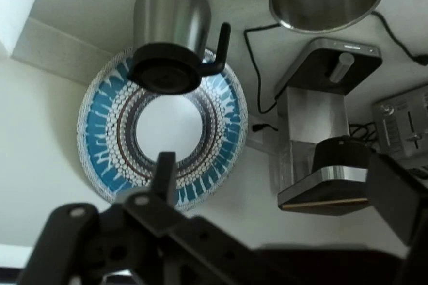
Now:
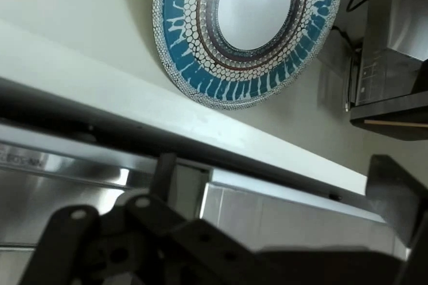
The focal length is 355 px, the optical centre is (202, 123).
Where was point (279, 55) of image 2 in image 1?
[206, 161]
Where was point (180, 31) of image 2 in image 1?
[107, 161]
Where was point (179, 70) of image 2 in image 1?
[113, 191]
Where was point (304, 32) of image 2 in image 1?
[223, 138]
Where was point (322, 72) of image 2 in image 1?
[270, 163]
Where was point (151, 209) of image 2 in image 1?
on the gripper
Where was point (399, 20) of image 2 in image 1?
[299, 115]
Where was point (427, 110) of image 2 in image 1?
[316, 190]
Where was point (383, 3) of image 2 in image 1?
[284, 103]
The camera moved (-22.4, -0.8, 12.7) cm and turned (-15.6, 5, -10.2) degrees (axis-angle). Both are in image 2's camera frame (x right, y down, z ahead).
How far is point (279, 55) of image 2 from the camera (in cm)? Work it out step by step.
Match in image 1: (206, 161)
Lens distortion: small
Corrected for the turn = (206, 161) rotated by (15.6, -5, 10.2) degrees = (177, 61)
Parallax in x = 177 - 279 = -102 px
Pixels from centre = 177 - 202 = -25 px
Depth = (focal length * move right - pixels from centre * move ahead) / parallax = (355 * (-22.4) - (-25) * 12.7) / (-102) = (-7952 - (-317.5)) / (-102) = -7634.5 / (-102) = 74.8 cm
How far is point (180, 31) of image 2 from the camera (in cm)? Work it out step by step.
Match in image 1: (107, 161)
Lens distortion: small
Corrected for the turn = (107, 161) rotated by (15.6, -5, 10.2) degrees = (75, 43)
Parallax in x = 75 - 180 = -105 px
Pixels from centre = 75 - 202 = -127 px
Depth = (focal length * move right - pixels from centre * move ahead) / parallax = (355 * (-22.4) - (-127) * 12.7) / (-105) = (-7952 - (-1612.9)) / (-105) = -6339.1 / (-105) = 60.4 cm
